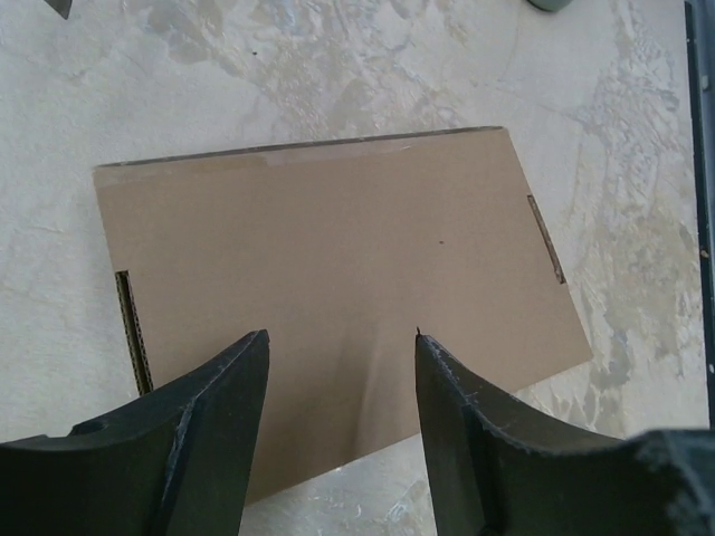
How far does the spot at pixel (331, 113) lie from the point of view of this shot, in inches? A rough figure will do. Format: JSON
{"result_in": 9}
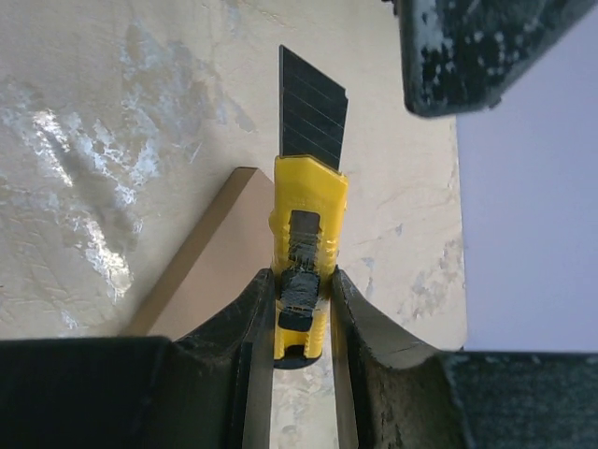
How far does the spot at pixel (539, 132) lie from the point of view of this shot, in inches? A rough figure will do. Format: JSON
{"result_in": 19}
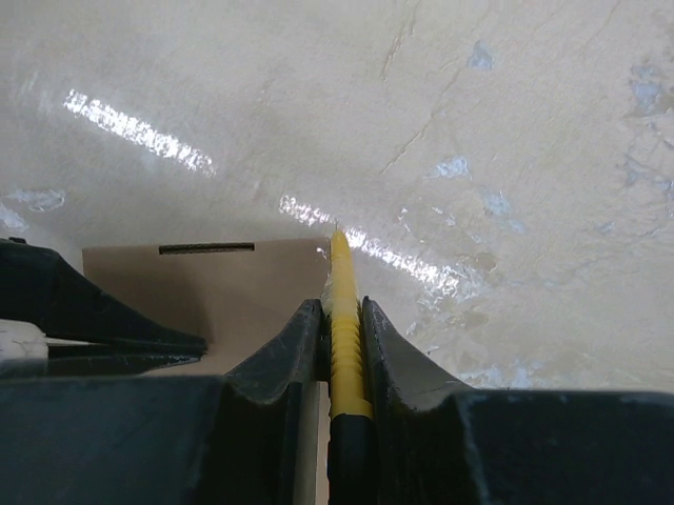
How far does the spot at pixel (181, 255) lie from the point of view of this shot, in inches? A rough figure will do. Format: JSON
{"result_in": 9}
